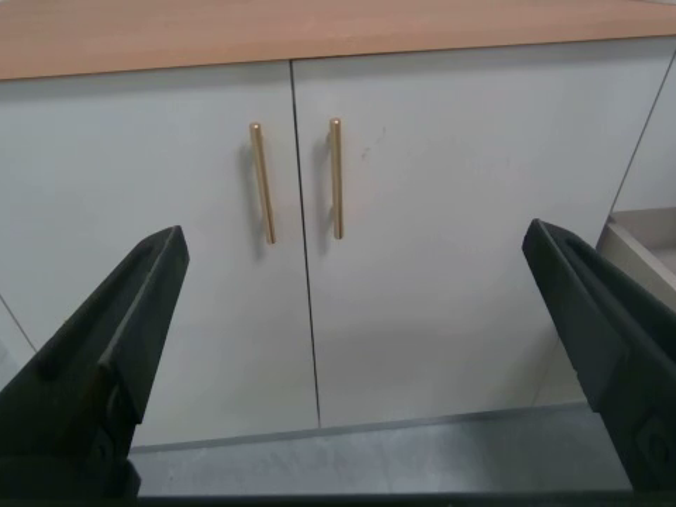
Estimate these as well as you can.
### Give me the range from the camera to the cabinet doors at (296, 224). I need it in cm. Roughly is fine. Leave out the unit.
54

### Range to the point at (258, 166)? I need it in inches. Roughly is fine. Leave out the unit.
18

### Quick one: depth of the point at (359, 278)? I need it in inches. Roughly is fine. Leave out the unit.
24

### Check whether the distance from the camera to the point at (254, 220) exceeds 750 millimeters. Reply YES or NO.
NO

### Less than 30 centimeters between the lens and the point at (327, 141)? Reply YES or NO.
NO

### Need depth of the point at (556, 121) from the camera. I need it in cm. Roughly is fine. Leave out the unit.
51

